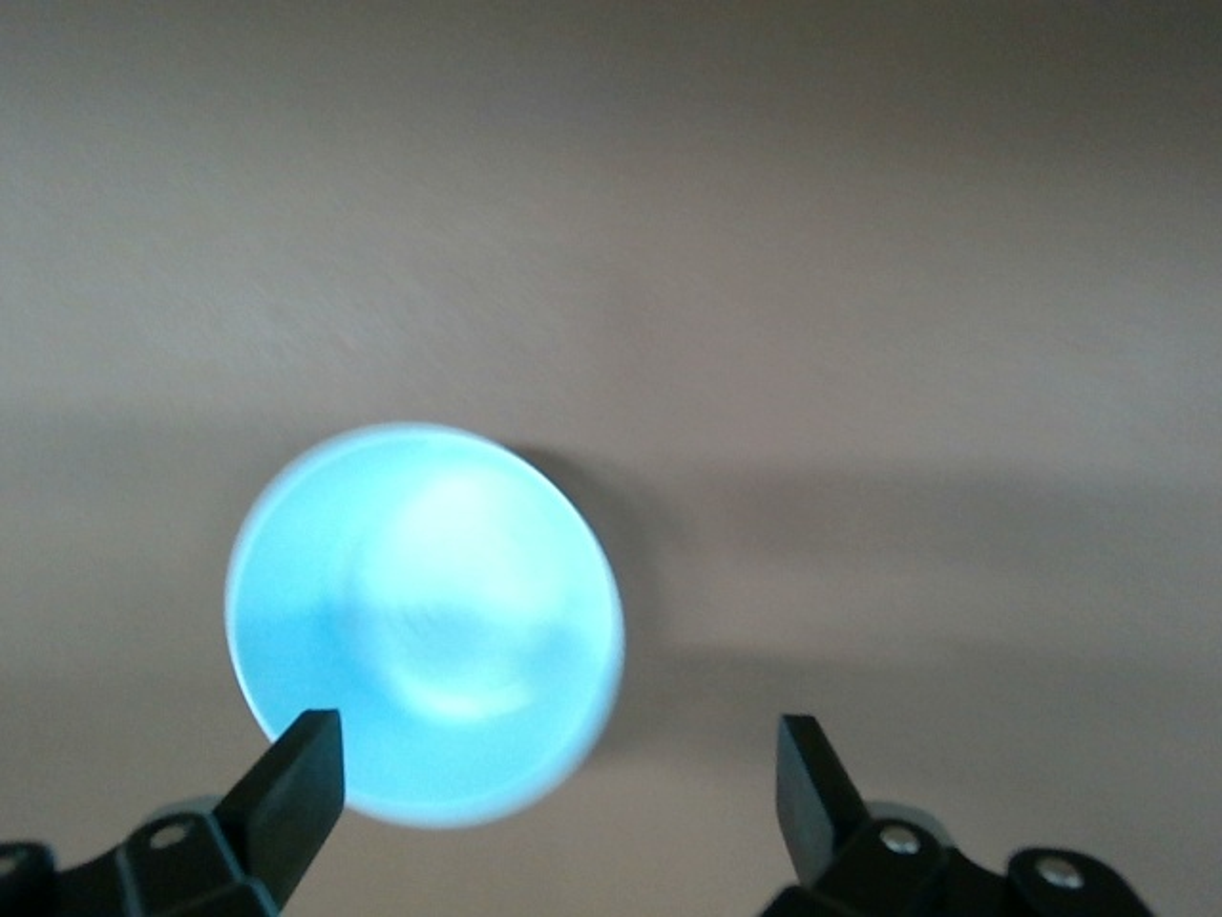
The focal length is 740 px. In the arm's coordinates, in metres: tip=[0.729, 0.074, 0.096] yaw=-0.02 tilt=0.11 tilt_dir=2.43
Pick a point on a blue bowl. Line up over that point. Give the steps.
Blue bowl: at (422, 623)
Spot straight below the gripper: (597, 640)
Offset right in the image ≈ -0.064 m
Offset up in the image ≈ -0.001 m
Image right, in the arm's axes = (cos(yaw), sin(yaw)) = (cos(-0.02), sin(-0.02)) = (1.000, -0.020)
Image up, in the arm's axes = (-sin(yaw), cos(yaw)) = (0.020, 1.000)
Move = offset right * image right + offset up * image up = -0.064 * (1.000, -0.020) + (-0.001) * (0.020, 1.000) = (-0.064, 0.000) m
New position = tip + move = (0.729, 0.074) + (-0.064, 0.000) = (0.665, 0.074) m
Distance to move = sqrt((-0.064)^2 + 0.000^2) = 0.064 m
Already lined up (within 0.02 m)? 0.064 >= 0.02, so no
